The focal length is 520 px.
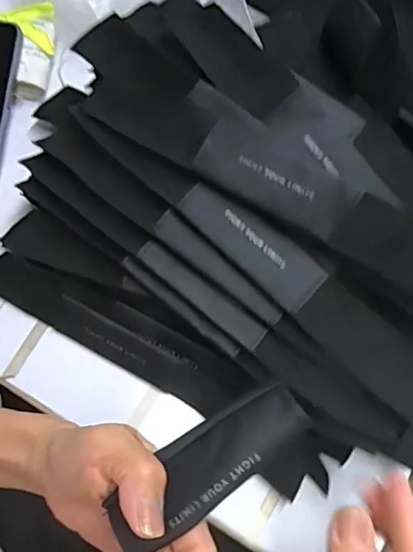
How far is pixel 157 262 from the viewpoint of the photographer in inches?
14.34

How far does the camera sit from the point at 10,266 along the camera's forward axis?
0.39m

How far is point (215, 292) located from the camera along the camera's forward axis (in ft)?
1.20

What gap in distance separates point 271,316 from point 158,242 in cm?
9.2

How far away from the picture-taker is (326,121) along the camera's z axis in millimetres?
369

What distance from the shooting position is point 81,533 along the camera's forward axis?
0.27 m

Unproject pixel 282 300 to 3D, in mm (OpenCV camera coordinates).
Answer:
(47, 20, 353)

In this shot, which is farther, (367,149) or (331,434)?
(367,149)

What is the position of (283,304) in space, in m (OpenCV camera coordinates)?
(0.048, 0.023, 0.352)

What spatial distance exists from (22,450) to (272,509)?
197 millimetres

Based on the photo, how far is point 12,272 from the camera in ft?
1.28

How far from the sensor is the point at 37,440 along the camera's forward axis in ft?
0.92

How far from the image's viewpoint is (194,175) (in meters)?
0.36

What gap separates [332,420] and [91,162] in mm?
239

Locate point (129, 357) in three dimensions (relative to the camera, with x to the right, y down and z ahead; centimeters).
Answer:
(-6.1, 6.5, 38.9)

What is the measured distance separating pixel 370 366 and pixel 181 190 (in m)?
0.17

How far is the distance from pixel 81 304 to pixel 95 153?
0.11m

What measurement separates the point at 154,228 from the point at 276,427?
18.0cm

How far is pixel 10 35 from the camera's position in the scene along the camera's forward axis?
1.432 ft
